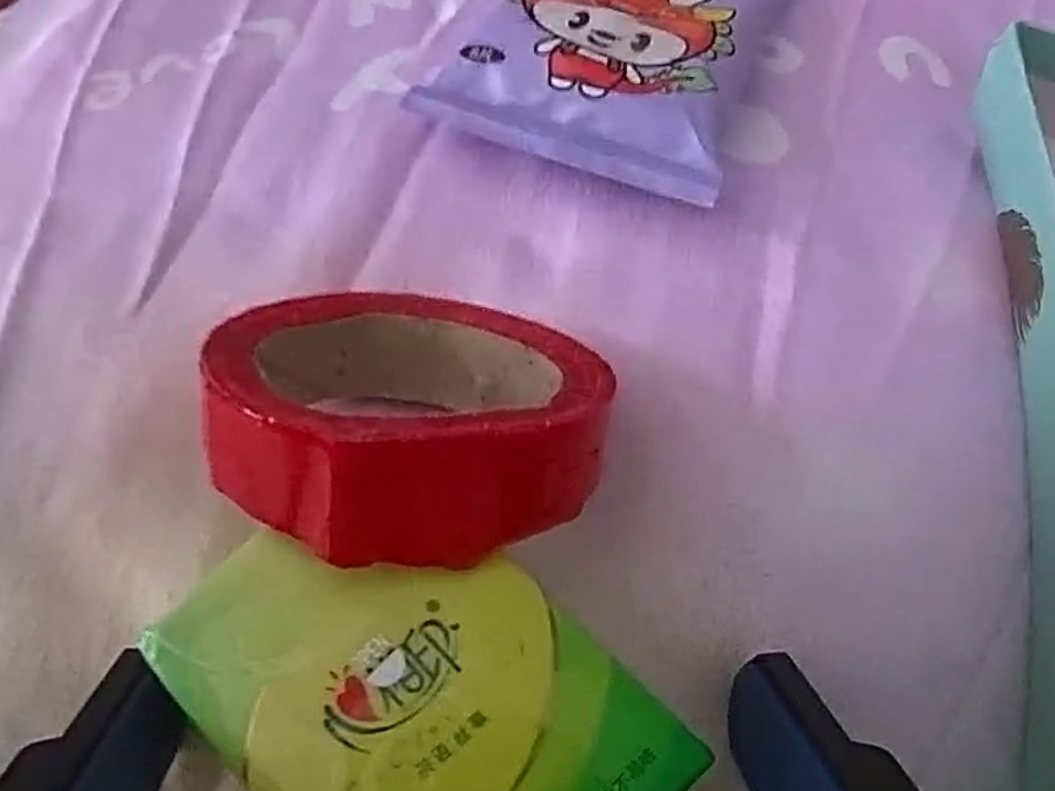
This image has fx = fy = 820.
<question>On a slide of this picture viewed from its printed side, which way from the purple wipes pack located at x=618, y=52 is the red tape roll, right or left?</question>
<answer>left</answer>
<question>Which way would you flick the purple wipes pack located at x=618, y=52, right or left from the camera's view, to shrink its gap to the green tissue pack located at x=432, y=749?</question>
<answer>left</answer>
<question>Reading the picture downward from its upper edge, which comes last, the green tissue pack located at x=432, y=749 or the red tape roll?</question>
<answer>the green tissue pack</answer>
